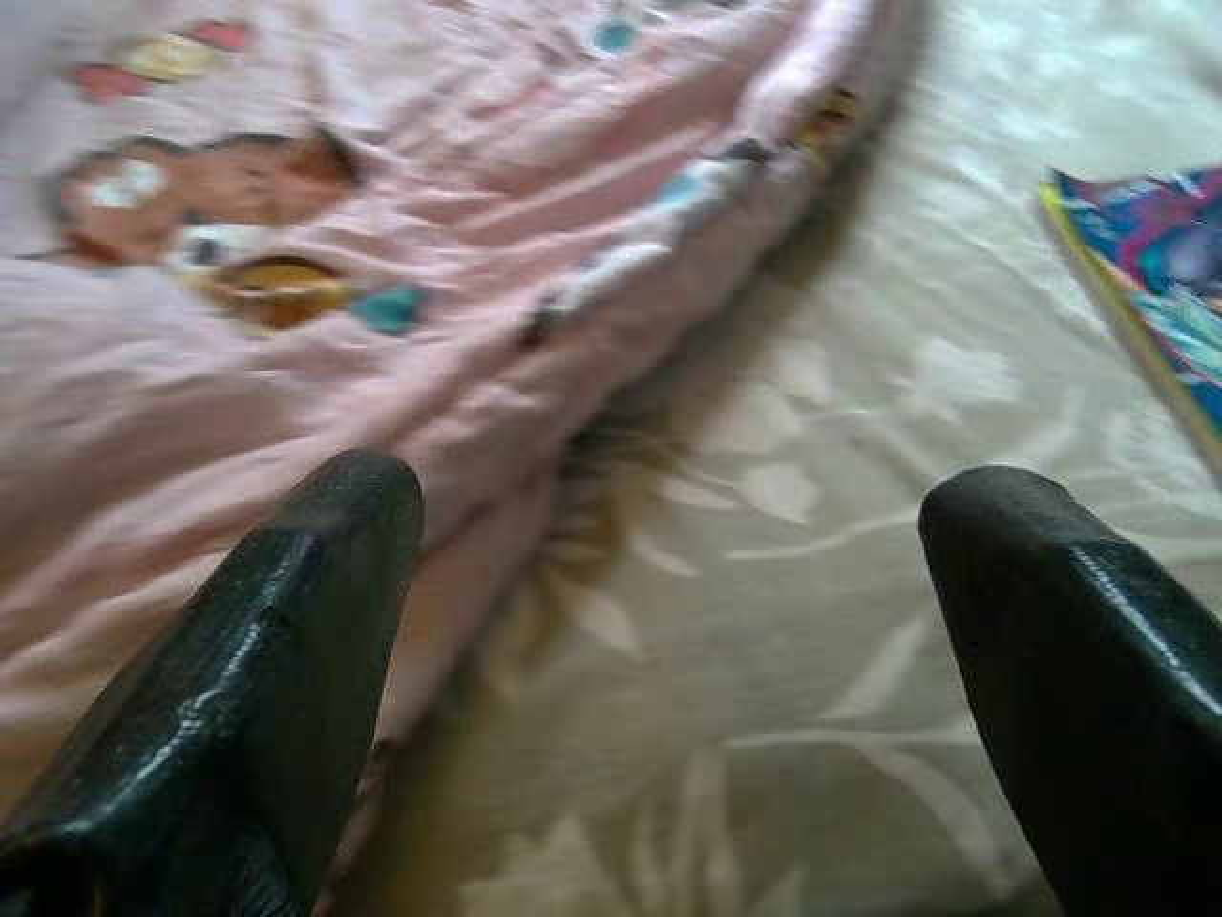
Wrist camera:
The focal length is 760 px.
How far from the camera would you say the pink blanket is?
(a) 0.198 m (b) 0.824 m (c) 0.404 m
(c) 0.404 m
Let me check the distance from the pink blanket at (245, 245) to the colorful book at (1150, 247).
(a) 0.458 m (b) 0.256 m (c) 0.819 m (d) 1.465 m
(a) 0.458 m
